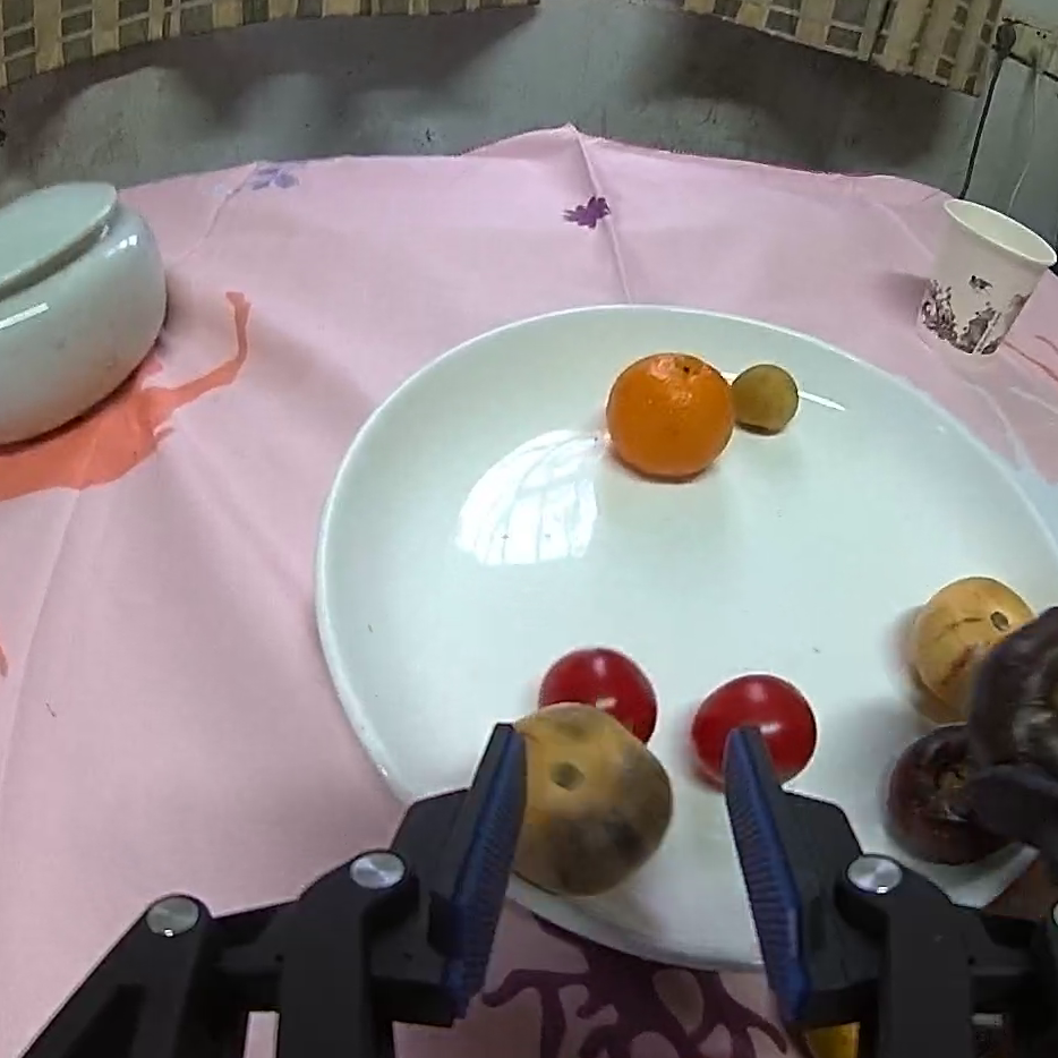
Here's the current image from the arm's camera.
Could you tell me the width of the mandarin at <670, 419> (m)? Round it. Close to 0.05m.
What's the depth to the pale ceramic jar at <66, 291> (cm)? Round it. Looks like 20cm.
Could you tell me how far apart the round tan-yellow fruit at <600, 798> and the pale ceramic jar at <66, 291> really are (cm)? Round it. They're about 28cm apart.
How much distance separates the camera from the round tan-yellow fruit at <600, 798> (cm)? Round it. 13cm from the camera.
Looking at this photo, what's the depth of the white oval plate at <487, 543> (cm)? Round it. That's 22cm.
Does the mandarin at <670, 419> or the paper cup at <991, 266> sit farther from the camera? That's the paper cup.
